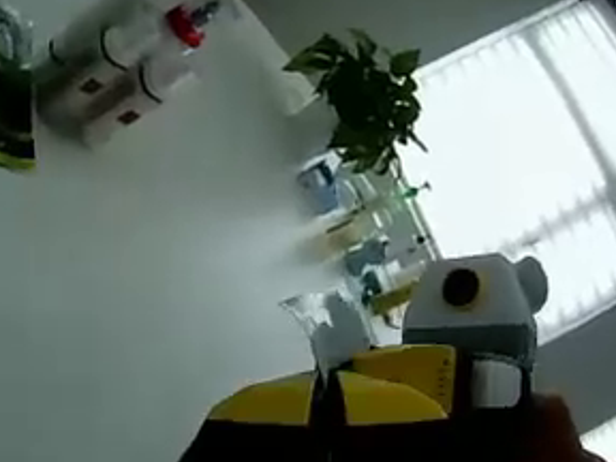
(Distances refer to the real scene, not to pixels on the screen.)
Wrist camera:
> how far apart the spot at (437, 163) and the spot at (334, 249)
170.6cm.
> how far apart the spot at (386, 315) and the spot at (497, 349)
92.4cm.
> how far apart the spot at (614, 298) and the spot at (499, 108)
129.5cm.
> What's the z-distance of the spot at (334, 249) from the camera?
92.9cm.
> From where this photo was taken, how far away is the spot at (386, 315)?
113.6cm.
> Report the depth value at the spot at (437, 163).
244.4cm.
